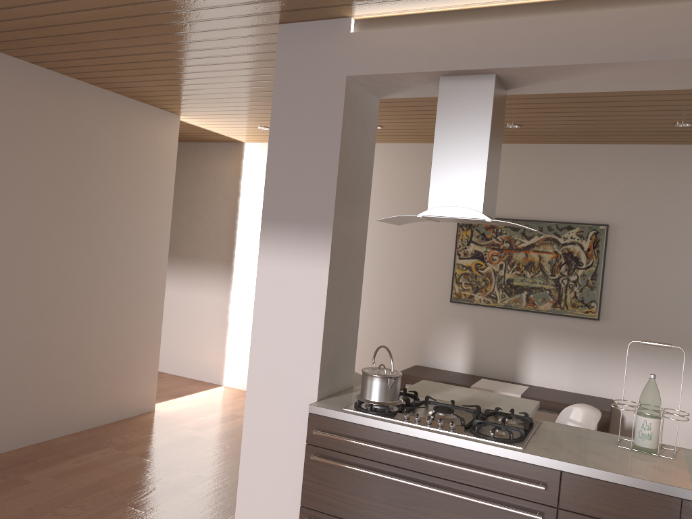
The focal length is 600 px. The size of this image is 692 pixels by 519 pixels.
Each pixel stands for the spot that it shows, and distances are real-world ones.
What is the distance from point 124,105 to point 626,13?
3.87 meters

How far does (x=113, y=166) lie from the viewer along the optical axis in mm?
4817

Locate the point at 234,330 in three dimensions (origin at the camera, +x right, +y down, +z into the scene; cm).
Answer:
(-122, 78, 660)

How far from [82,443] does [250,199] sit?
3.04m

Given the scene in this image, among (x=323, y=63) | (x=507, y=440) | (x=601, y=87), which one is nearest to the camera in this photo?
(x=507, y=440)

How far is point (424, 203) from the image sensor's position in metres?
5.68

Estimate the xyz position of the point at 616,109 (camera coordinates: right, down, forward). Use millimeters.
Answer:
(1766, -981, 3911)

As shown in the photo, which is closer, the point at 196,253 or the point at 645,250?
the point at 645,250

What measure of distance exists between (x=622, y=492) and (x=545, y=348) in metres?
3.09

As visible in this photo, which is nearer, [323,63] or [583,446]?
[583,446]

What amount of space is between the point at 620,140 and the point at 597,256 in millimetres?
952

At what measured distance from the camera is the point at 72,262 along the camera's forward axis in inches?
179

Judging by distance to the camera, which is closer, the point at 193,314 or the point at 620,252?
the point at 620,252

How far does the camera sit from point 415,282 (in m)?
5.70

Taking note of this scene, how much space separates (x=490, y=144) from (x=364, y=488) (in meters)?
1.59

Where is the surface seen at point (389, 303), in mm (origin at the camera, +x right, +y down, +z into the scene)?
(422, 429, 5809)

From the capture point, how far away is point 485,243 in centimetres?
540

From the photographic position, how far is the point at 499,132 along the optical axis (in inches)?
107

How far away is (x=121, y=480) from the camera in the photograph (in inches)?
153

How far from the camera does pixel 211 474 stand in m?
4.12

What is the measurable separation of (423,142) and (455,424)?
3551 mm

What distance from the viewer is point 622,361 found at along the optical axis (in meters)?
4.91

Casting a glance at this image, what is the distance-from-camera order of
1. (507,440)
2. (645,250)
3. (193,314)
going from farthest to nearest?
1. (193,314)
2. (645,250)
3. (507,440)
